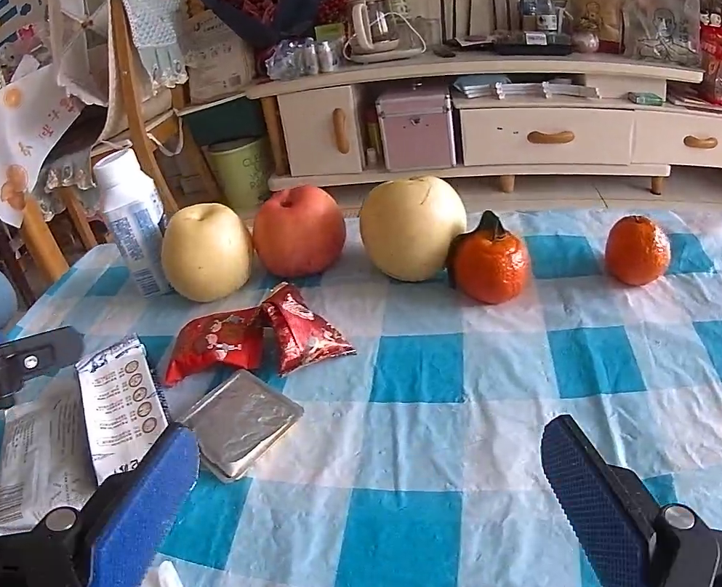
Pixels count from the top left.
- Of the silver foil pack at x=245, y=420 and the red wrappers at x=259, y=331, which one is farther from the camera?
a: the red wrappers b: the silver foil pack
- a
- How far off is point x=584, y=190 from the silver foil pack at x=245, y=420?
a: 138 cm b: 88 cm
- a
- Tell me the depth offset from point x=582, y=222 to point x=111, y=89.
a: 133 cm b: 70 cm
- b
